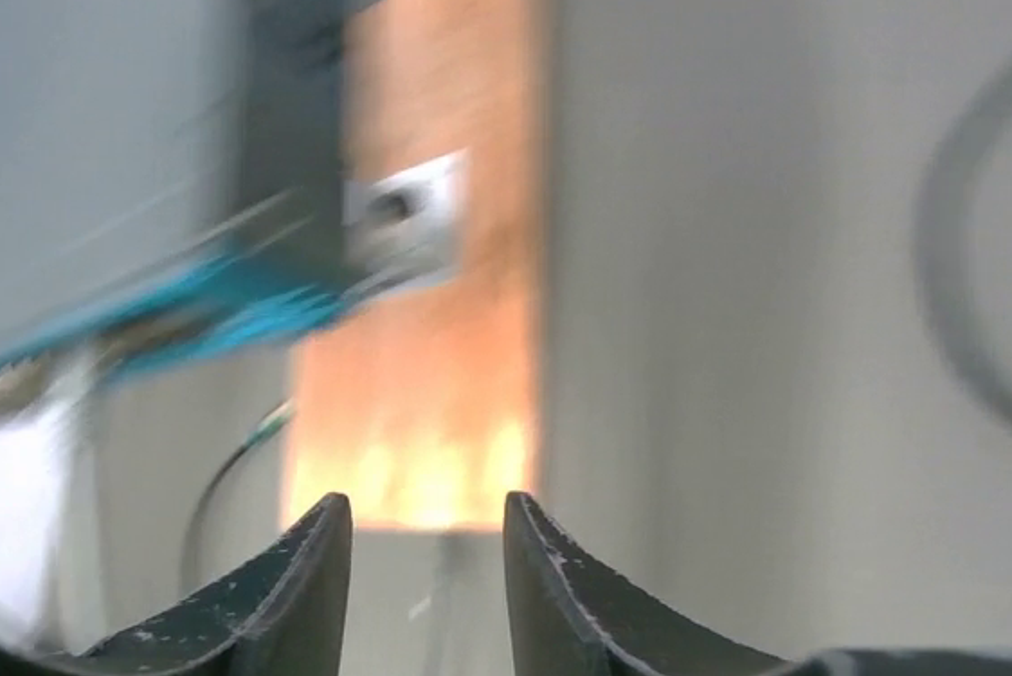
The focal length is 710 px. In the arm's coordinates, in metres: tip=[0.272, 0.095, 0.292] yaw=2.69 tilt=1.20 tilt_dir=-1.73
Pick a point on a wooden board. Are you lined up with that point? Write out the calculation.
Wooden board: at (415, 397)
Where the gripper would land if lowered vertically: (751, 547)
Gap right in the picture ≈ -0.216 m
Gap up in the picture ≈ 0.109 m
Picture right, in the arm's axes = (cos(yaw), sin(yaw)) = (cos(2.69), sin(2.69)) = (-0.900, 0.436)
Picture up, in the arm's axes = (-sin(yaw), cos(yaw)) = (-0.436, -0.900)
Move = gap right × picture right + gap up × picture up = -0.216 × (-0.900, 0.436) + 0.109 × (-0.436, -0.900) = (0.147, -0.192) m
Goal = tip + move = (0.272, 0.095) + (0.147, -0.192) = (0.419, -0.097) m
Distance to move = √(0.147² + (-0.192)²) = 0.242 m
Lined up (within 0.02 m)? 0.242 ≥ 0.02, so no
